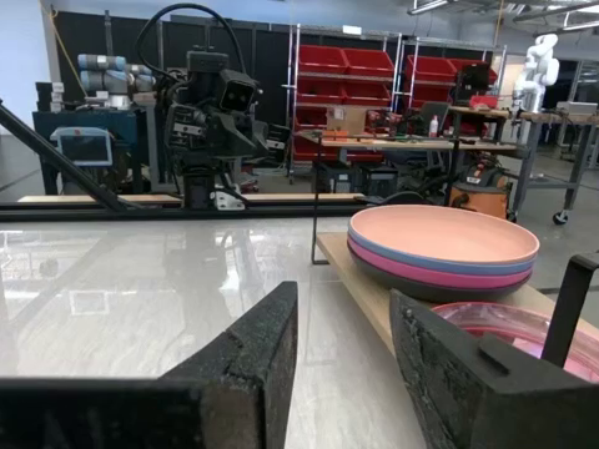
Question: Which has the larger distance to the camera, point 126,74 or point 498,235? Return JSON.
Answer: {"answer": "point 126,74"}

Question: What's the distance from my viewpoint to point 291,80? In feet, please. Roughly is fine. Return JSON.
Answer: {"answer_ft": 12}

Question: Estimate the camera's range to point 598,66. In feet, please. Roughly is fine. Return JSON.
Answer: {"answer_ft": 15}

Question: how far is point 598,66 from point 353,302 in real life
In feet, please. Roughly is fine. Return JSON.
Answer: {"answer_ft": 19}

